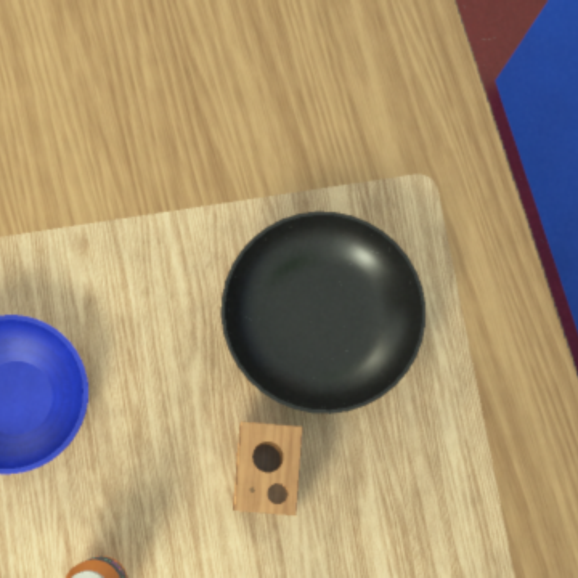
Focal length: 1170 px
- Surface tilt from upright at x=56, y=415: 61°
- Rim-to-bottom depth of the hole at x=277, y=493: 1.2 cm
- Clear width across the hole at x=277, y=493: 1.6 cm
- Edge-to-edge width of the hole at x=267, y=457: 2.4 cm
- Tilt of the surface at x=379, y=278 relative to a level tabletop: 35°
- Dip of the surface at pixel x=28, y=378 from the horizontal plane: 0°
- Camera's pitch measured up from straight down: 11°
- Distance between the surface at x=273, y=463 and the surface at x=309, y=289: 14.3 cm
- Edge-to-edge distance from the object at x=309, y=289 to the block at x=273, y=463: 1.3 cm
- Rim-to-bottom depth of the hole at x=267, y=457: 4.1 cm
